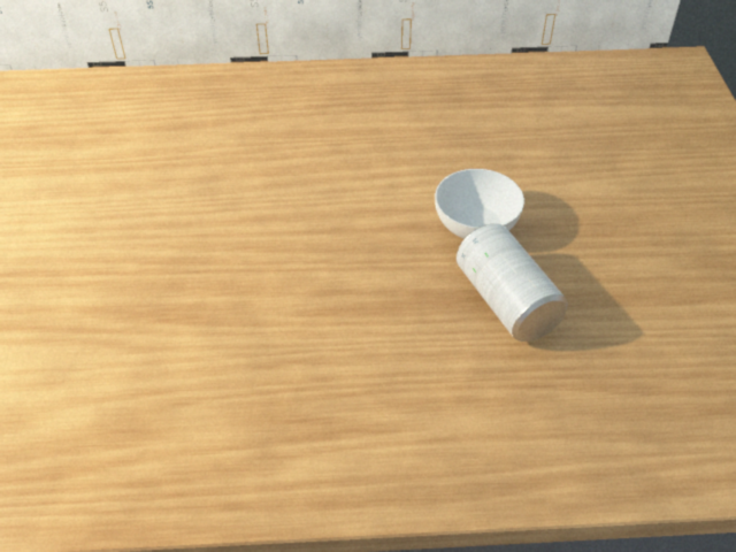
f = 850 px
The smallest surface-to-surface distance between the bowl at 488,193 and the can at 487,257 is 5 mm.
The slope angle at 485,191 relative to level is 57°.
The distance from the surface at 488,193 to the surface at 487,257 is 151 mm.
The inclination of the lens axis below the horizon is 47°.
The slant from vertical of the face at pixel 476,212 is 89°.
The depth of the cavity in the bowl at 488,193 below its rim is 40 mm.
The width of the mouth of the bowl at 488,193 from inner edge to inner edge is 98 mm.
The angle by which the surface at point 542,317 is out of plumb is 0°.
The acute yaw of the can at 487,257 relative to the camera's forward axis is 25°.
